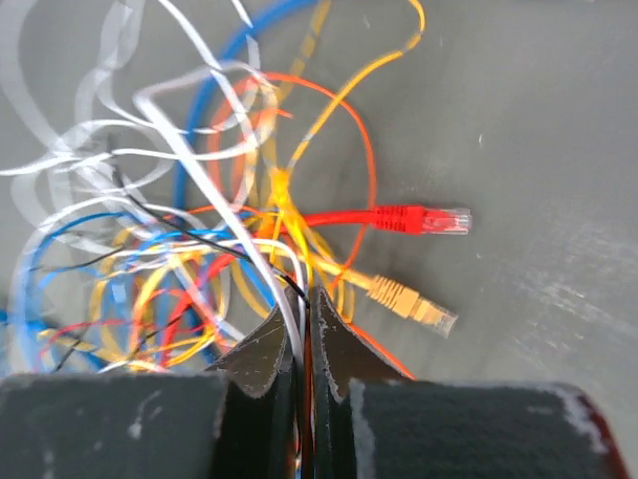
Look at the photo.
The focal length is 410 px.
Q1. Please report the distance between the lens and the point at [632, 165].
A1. 0.165 meters

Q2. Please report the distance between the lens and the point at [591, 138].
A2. 0.169 meters

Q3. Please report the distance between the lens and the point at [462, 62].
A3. 0.183 meters

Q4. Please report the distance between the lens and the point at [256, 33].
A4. 0.215 meters

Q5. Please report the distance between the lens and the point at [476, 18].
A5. 0.178 meters

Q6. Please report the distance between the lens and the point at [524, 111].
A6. 0.177 meters

